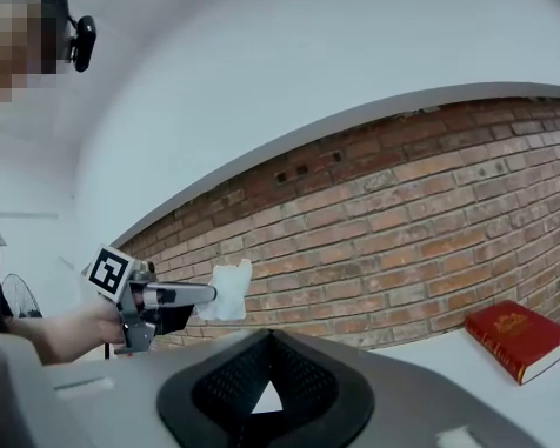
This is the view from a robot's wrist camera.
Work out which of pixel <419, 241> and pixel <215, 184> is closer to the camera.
pixel <419, 241>
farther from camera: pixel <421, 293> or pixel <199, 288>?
pixel <421, 293>
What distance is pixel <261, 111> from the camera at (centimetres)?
48.7
